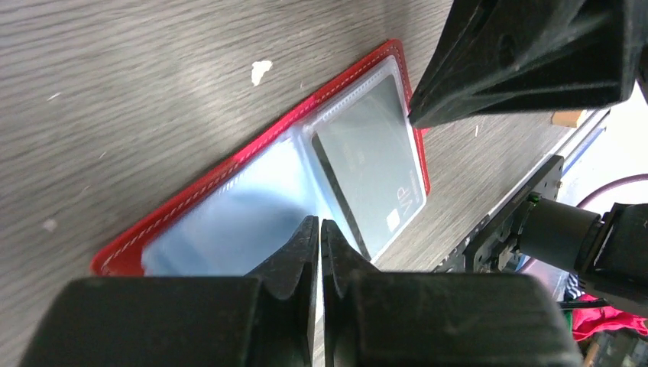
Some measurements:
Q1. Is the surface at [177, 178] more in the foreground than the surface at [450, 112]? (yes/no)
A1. yes

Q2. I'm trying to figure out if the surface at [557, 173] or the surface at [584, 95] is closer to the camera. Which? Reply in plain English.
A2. It looks like the surface at [584, 95] is nearer.

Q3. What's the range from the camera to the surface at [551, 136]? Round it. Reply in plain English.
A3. Roughly 36 cm from the viewpoint.

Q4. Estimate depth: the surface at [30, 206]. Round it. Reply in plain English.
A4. About 9 cm.

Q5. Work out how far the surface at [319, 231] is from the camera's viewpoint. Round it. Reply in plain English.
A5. Approximately 14 cm.

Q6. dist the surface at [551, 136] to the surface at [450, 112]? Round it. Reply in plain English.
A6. roughly 29 cm

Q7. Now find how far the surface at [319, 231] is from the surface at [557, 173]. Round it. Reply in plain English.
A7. That's roughly 37 cm.

